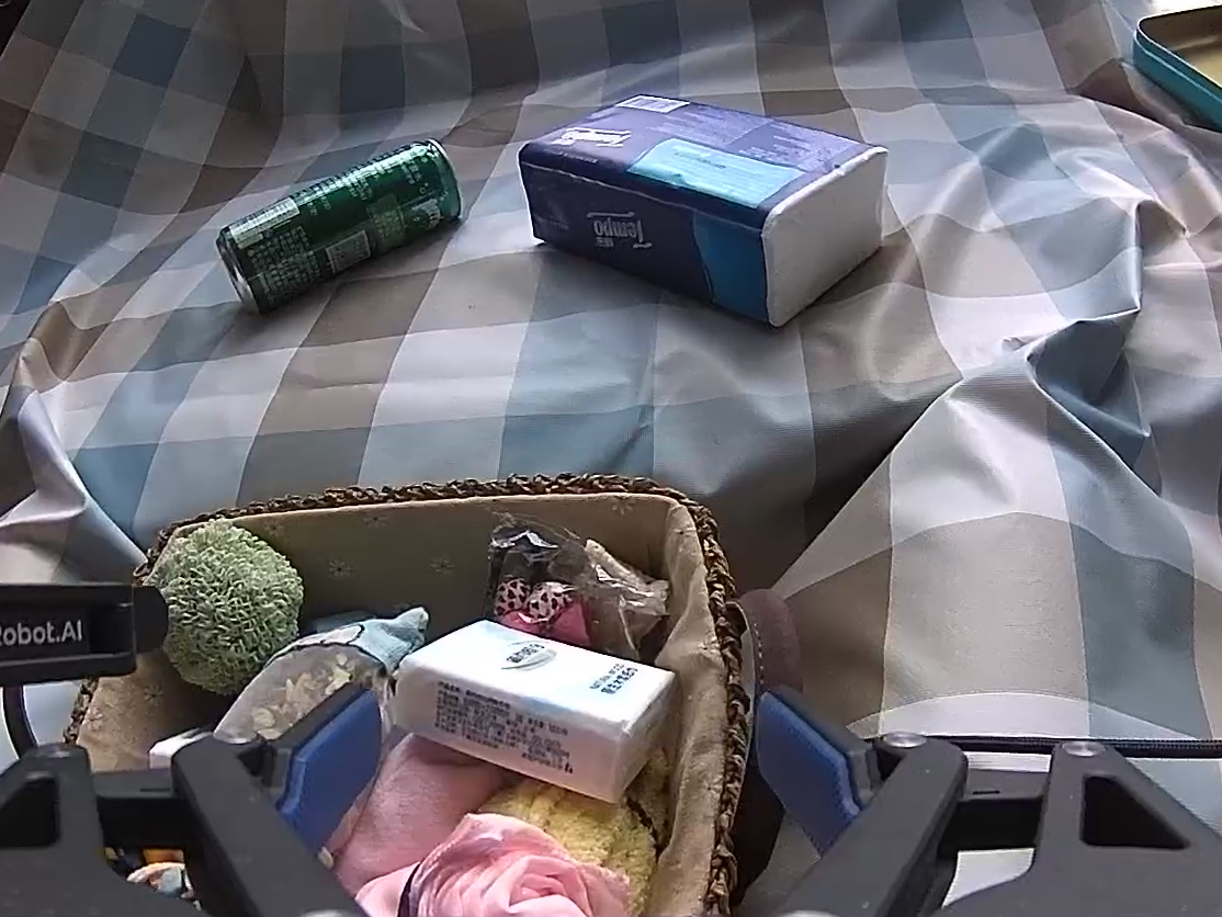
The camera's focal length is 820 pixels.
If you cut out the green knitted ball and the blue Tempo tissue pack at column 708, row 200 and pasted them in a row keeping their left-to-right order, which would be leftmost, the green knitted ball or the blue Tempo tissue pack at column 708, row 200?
The green knitted ball
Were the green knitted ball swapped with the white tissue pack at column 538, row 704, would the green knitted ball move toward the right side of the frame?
Yes
